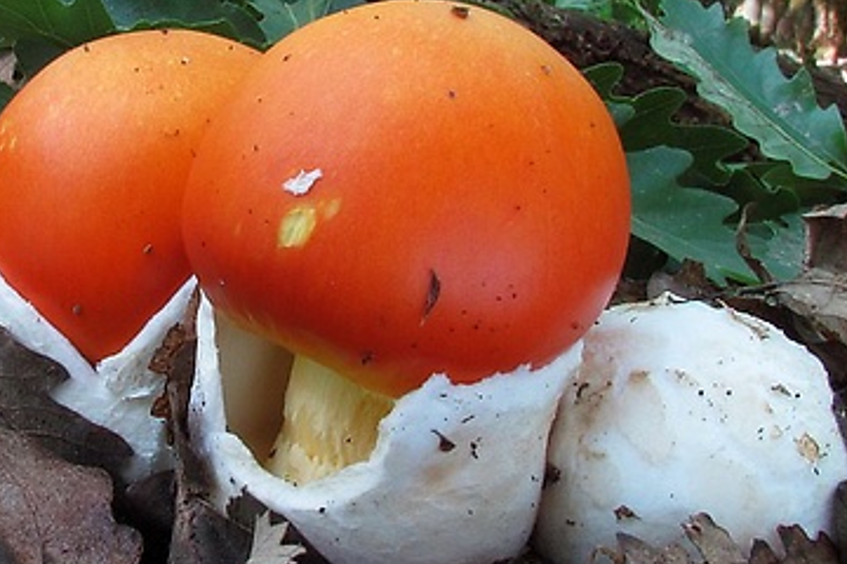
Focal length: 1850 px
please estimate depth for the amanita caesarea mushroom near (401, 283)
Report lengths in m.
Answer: 0.302 m
